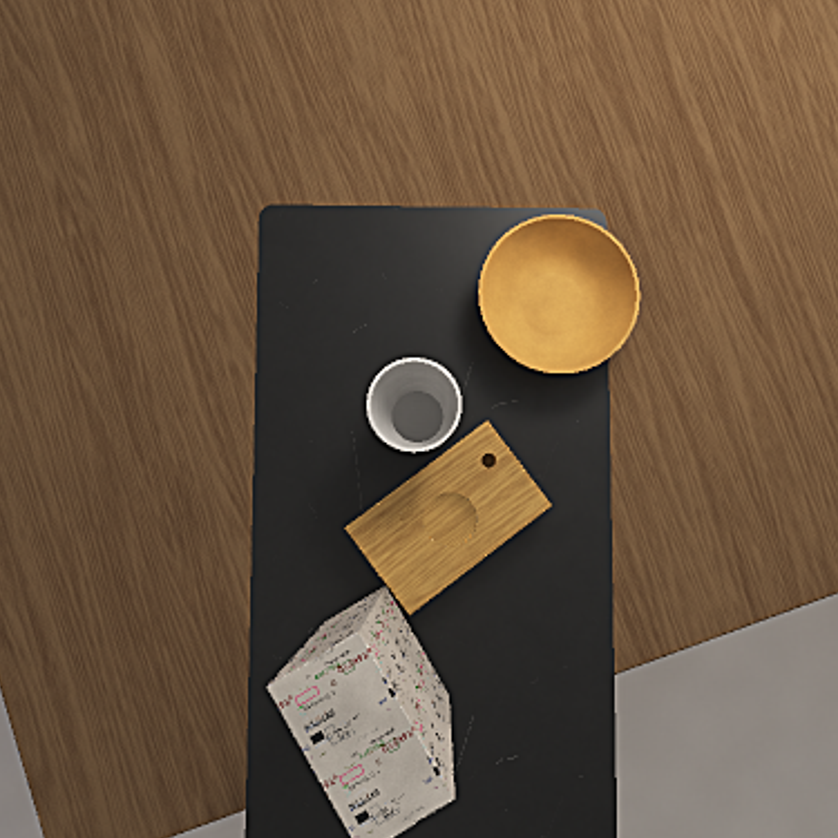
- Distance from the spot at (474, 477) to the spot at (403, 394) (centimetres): 11
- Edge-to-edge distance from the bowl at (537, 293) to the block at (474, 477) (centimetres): 6
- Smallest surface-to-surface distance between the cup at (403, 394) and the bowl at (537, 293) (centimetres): 6
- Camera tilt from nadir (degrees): 6
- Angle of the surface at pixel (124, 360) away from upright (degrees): 90
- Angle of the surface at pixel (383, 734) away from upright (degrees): 90
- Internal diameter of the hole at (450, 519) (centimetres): 5
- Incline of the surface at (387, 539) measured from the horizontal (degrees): 0
